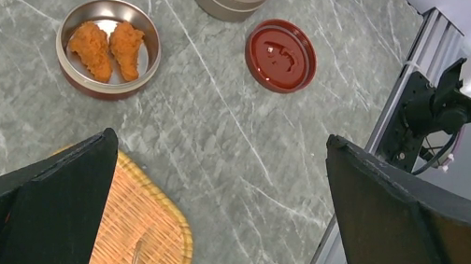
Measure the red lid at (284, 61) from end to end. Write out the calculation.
Real size ≈ 11.7 cm
Endpoints: (253, 30), (307, 84)
Size in pixels = √((307 - 253)² + (84 - 30)²) = 76 px
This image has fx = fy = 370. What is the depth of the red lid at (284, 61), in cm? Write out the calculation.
Depth = focal length × real size / size in pixels = 370 × 11.7 / 76 = 57.0 cm
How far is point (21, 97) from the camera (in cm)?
41.0
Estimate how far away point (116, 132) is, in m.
0.44
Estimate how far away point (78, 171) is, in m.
0.12
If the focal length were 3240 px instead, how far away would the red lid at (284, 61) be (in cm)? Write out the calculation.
Depth = focal length × real size / size in pixels = 3240 × 11.7 / 76 = 498.8 cm
